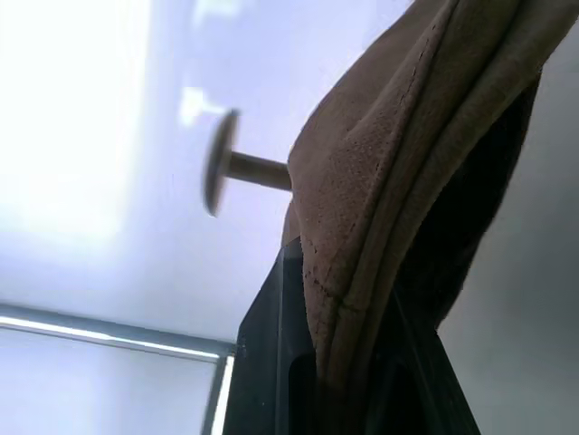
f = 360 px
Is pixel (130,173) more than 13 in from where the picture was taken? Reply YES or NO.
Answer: YES.
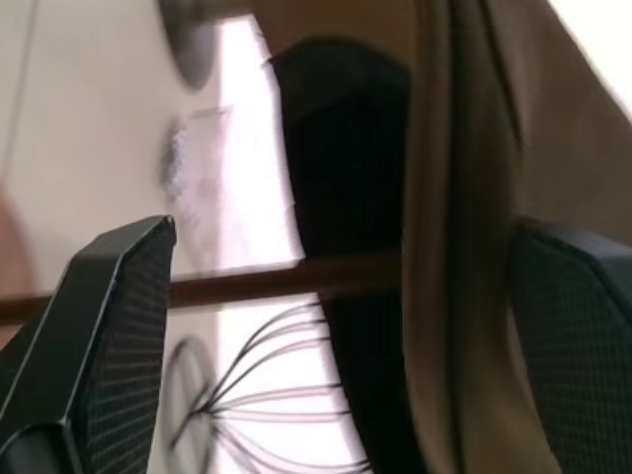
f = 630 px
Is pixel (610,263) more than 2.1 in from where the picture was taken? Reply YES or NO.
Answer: YES.
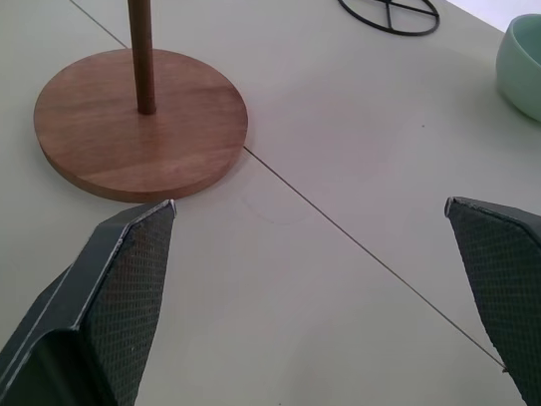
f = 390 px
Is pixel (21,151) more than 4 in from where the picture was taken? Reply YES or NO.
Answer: YES.
